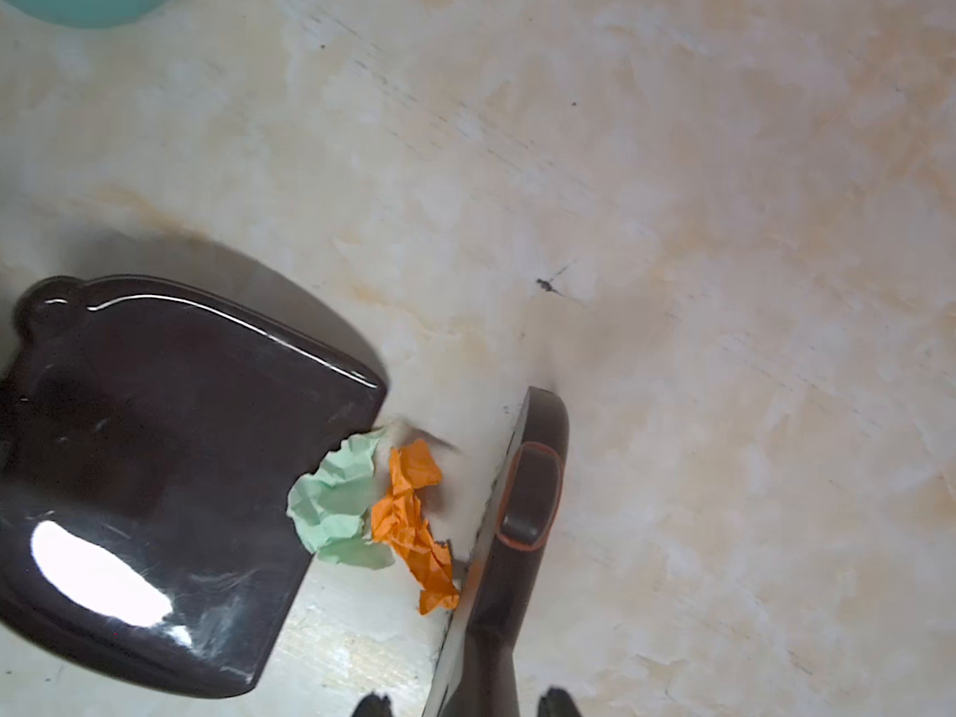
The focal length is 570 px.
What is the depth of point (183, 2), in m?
0.246
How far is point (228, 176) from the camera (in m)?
0.254
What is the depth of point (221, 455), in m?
0.258
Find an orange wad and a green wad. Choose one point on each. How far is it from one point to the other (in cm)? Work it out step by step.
Orange wad: at (407, 514), depth ≈ 26.9 cm
Green wad: at (340, 506), depth ≈ 26.6 cm
Difference in the image plane ≈ 3.2 cm
Depth difference = 26.9 - 26.6 = 0.3 cm
Total distance = sqrt(difference in the image plane^2 + depth difference^2) = sqrt(3.2^2 + 0.3^2) = 3.2 cm
